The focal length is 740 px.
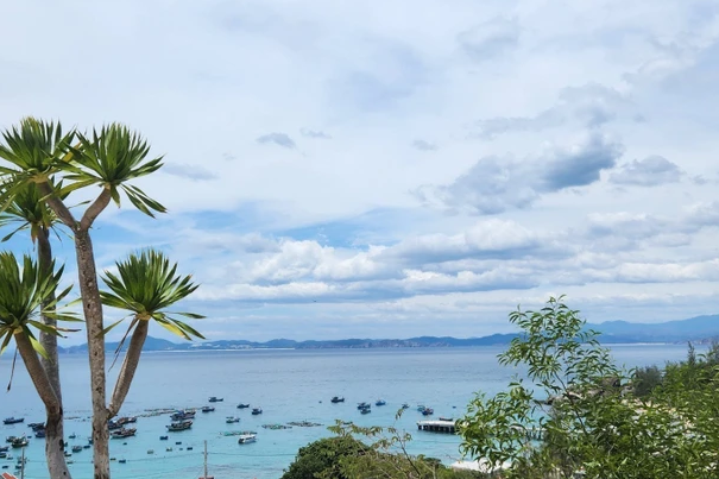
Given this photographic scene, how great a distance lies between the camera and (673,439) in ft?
19.6

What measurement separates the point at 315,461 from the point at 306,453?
110 inches

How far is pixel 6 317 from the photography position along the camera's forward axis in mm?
7213

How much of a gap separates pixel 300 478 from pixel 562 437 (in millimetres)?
38272

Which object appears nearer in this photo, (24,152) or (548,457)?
(548,457)

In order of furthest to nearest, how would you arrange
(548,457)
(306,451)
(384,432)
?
(306,451), (384,432), (548,457)

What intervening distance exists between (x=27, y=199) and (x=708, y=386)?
7196mm

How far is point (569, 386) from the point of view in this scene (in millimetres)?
6337

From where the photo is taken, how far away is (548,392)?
6431 mm

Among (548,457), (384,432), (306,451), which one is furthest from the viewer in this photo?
(306,451)

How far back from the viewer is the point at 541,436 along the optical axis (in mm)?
6044

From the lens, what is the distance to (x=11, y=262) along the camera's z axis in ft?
24.6

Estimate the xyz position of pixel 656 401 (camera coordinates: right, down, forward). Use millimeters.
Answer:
(2531, 1385, 6400)

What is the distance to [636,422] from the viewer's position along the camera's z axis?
19.7 ft

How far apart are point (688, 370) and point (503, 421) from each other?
181 centimetres

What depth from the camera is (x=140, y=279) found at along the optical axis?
26.2 ft

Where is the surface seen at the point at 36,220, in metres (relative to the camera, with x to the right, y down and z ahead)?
(-3.76, -0.22, 8.46)

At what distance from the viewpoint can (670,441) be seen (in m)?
5.93

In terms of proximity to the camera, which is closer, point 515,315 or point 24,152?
point 515,315

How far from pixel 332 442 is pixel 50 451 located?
2977 millimetres

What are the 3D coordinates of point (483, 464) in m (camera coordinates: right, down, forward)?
(1.05, 1.93, 6.36)

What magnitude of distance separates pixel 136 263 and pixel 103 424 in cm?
176
